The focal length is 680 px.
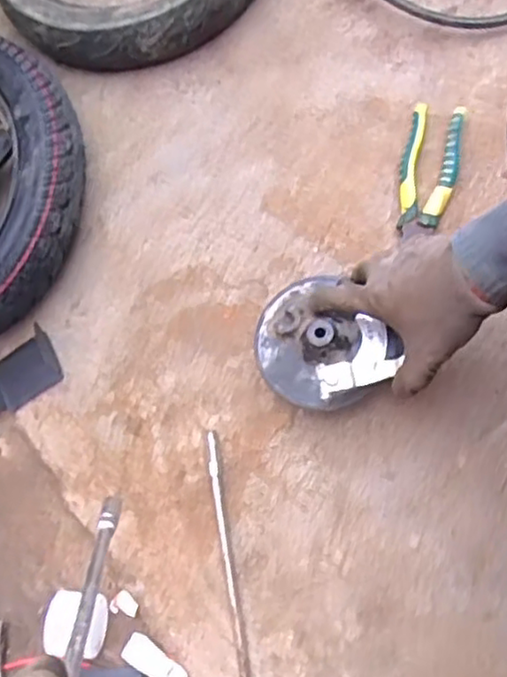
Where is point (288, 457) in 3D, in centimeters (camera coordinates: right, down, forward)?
(3.4, 11.5, 64.2)

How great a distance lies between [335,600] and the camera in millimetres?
599

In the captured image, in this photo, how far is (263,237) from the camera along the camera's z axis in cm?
71.9

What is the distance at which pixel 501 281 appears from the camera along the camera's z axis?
0.484m

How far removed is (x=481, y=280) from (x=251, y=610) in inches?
14.16

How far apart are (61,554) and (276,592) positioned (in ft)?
0.756

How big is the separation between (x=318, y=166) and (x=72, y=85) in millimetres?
312

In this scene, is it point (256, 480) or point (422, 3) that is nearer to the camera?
point (256, 480)

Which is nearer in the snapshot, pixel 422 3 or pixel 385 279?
pixel 385 279

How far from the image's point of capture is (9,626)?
0.672 meters

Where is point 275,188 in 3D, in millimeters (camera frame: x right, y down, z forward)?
(25, -157, 734)

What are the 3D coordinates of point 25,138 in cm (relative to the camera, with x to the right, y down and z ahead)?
(-22.5, -19.7, 71.3)

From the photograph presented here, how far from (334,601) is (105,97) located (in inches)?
23.62

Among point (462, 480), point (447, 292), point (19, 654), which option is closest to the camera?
point (447, 292)

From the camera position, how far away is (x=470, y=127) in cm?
69.7

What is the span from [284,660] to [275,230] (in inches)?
16.58

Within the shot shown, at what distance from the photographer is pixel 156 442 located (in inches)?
26.85

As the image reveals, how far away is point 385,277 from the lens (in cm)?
55.7

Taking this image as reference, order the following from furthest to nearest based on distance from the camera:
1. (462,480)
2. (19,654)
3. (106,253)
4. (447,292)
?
(106,253)
(19,654)
(462,480)
(447,292)

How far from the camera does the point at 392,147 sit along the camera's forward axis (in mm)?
716

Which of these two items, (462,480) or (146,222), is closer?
(462,480)

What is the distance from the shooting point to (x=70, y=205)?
714 millimetres

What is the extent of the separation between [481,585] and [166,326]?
39.5 centimetres
